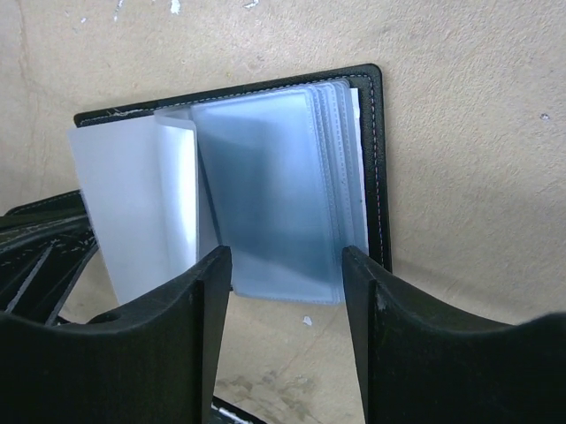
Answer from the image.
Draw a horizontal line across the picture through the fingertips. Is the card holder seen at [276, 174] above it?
yes

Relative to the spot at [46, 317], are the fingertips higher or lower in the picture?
higher

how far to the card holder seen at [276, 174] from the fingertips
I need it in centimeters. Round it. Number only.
3

